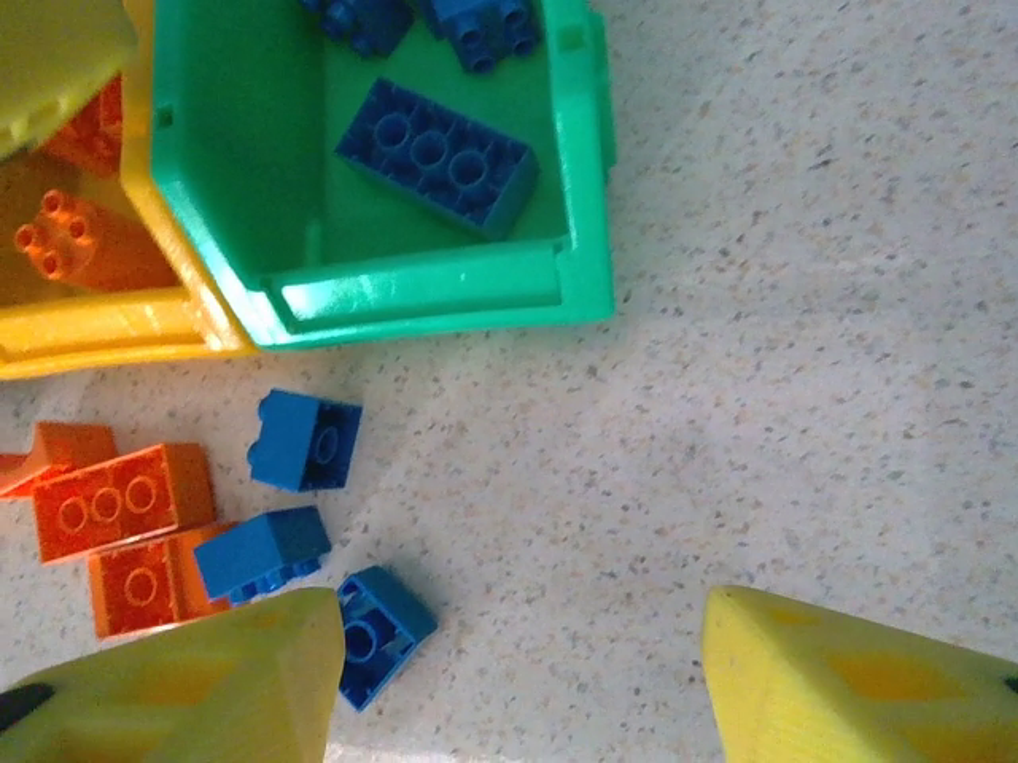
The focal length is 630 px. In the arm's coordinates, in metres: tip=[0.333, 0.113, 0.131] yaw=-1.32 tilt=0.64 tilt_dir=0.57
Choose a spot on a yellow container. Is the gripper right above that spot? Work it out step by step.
Yellow container: pixel (58, 326)
Going straight down, the gripper lands at: (600, 542)
Error right in the image ≈ -0.184 m
Error up in the image ≈ 0.075 m
Image right, in the arm's axes = (cos(yaw), sin(yaw)) = (cos(-1.32), sin(-1.32)) = (0.248, -0.969)
Image up, in the arm's axes = (-sin(yaw), cos(yaw)) = (0.969, 0.248)
Move = error right × image right + error up × image up = -0.184 × (0.248, -0.969) + 0.075 × (0.969, 0.248) = (0.027, 0.197) m
New position = tip + move = (0.333, 0.113) + (0.027, 0.197) = (0.360, 0.310) m
Distance to move = √(0.027² + 0.197²) = 0.199 m
Lined up (within 0.02 m)? 0.199 ≥ 0.02, so no
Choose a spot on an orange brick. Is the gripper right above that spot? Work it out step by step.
Orange brick: pixel (153, 491)
Going straight down, the gripper lands at: (600, 542)
Error right in the image ≈ -0.161 m
Error up in the image ≈ 0.017 m
Image right, in the arm's axes = (cos(yaw), sin(yaw)) = (cos(-1.32), sin(-1.32)) = (0.248, -0.969)
Image up, in the arm's axes = (-sin(yaw), cos(yaw)) = (0.969, 0.248)
Move = error right × image right + error up × image up = -0.161 × (0.248, -0.969) + 0.017 × (0.969, 0.248) = (-0.023, 0.160) m
New position = tip + move = (0.333, 0.113) + (-0.023, 0.160) = (0.310, 0.273) m
Distance to move = √((-0.023)² + 0.160²) = 0.162 m
Lined up (within 0.02 m)? 0.162 ≥ 0.02, so no
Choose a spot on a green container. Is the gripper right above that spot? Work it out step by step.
Green container: pixel (334, 242)
Going straight down, the gripper lands at: (600, 542)
Error right in the image ≈ -0.098 m
Error up in the image ≈ 0.111 m
Image right, in the arm's axes = (cos(yaw), sin(yaw)) = (cos(-1.32), sin(-1.32)) = (0.248, -0.969)
Image up, in the arm's axes = (-sin(yaw), cos(yaw)) = (0.969, 0.248)
Move = error right × image right + error up × image up = -0.098 × (0.248, -0.969) + 0.111 × (0.969, 0.248) = (0.083, 0.122) m
New position = tip + move = (0.333, 0.113) + (0.083, 0.122) = (0.416, 0.235) m
Distance to move = √(0.083² + 0.122²) = 0.148 m
Lined up (within 0.02 m)? 0.148 ≥ 0.02, so no
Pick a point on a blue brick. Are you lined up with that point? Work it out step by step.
Blue brick: pixel (439, 158)
Going straight down, the gripper lands at: (600, 542)
Error right in the image ≈ -0.051 m
Error up in the image ≈ 0.133 m
Image right, in the arm's axes = (cos(yaw), sin(yaw)) = (cos(-1.32), sin(-1.32)) = (0.248, -0.969)
Image up, in the arm's axes = (-sin(yaw), cos(yaw)) = (0.969, 0.248)
Move = error right × image right + error up × image up = -0.051 × (0.248, -0.969) + 0.133 × (0.969, 0.248) = (0.116, 0.082) m
New position = tip + move = (0.333, 0.113) + (0.116, 0.082) = (0.449, 0.195) m
Distance to move = √(0.116² + 0.082²) = 0.142 m
Lined up (within 0.02 m)? 0.142 ≥ 0.02, so no
